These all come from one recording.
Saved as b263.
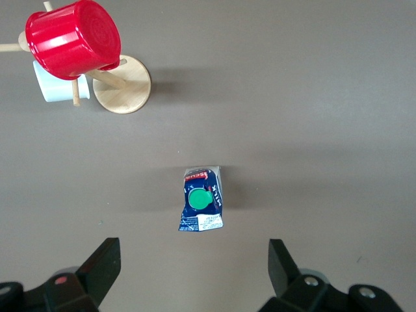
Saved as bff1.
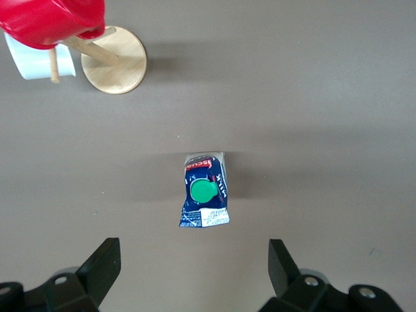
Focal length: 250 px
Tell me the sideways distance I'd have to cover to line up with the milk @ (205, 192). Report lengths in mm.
Right 4 mm.
